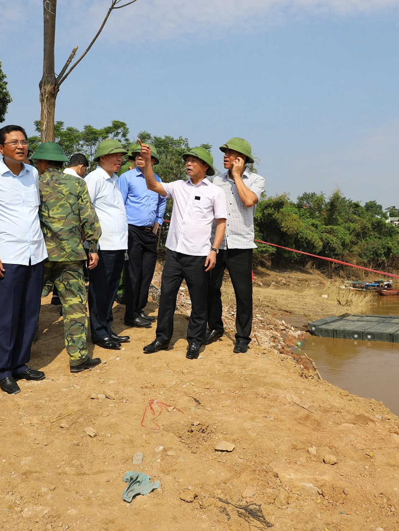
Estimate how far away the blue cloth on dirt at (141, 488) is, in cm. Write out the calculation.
Edge pixels: (126, 487), (159, 487)
Physical span ≈ 17.4 cm
Apparent span = 159 − 126 = 33 px
Focal length ≈ 500 px
Distance = focal length × physical span ÷ apparent span = 500 × 17.4 ÷ 33 = 263.6 cm
